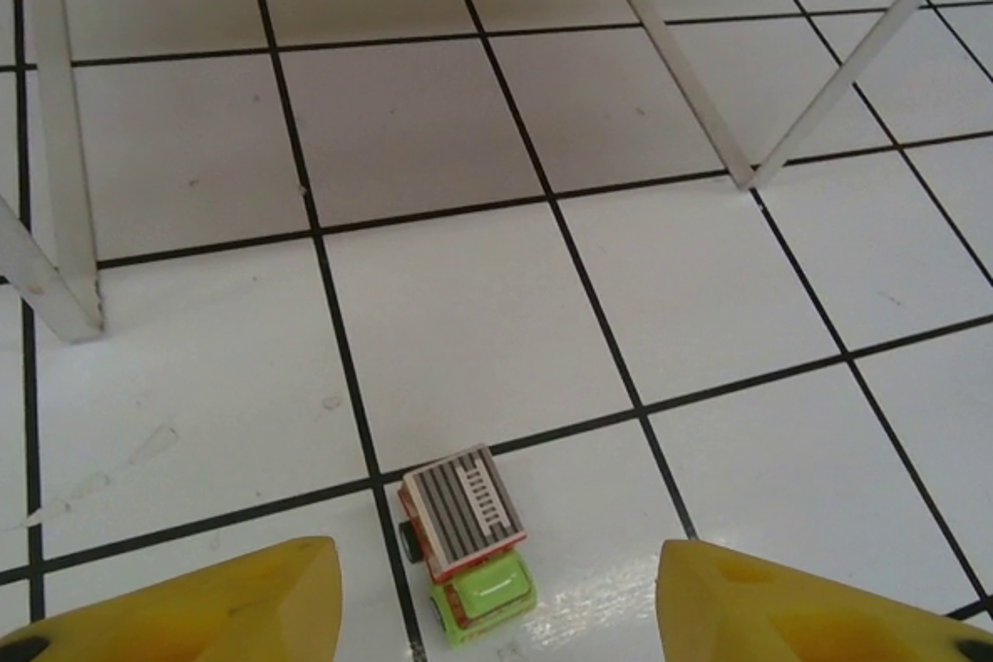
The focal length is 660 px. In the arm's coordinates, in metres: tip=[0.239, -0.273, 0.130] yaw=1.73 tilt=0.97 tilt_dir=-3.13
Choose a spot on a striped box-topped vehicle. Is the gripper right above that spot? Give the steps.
Striped box-topped vehicle: at (461, 527)
Where the gripper would land: (410, 630)
Offset right in the image ≈ 0.009 m
Offset up in the image ≈ 0.024 m
Image right, in the arm's axes = (cos(yaw), sin(yaw)) = (cos(1.73), sin(1.73)) = (-0.159, 0.987)
Image up, in the arm's axes = (-sin(yaw), cos(yaw)) = (-0.987, -0.159)
Move = offset right × image right + offset up × image up = 0.009 × (-0.159, 0.987) + 0.024 × (-0.987, -0.159) = (-0.025, 0.005) m
Target = tip + move = (0.239, -0.273) + (-0.025, 0.005) = (0.214, -0.268) m
Length of the move = √((-0.025)² + 0.005²) = 0.025 m
Lined up (within 0.02 m)? 0.025 ≥ 0.02, so no
